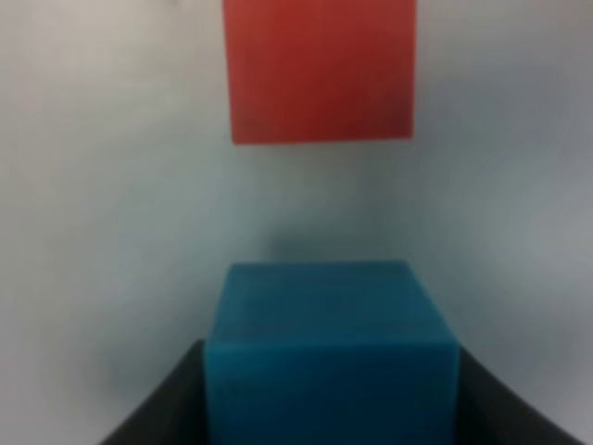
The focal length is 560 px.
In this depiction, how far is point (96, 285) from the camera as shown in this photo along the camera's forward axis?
0.16m

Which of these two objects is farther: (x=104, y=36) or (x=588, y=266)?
(x=588, y=266)

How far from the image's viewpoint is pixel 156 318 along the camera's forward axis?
0.17 metres

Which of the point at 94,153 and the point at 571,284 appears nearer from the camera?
the point at 94,153

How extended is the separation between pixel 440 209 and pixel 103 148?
0.329ft

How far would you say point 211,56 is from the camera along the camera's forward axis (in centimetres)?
15.2

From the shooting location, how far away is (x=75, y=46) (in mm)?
147

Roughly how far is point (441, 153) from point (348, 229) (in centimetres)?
3.6

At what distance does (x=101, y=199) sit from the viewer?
0.516 ft

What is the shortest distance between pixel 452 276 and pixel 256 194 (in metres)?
0.07

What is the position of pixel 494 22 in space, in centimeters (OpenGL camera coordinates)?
(5.7, 5.8, -16.1)

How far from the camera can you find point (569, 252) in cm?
18.3

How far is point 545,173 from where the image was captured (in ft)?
0.57

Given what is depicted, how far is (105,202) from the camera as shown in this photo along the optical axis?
15.8cm

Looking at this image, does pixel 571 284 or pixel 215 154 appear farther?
pixel 571 284

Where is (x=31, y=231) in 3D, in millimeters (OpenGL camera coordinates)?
(-73, -1, -156)
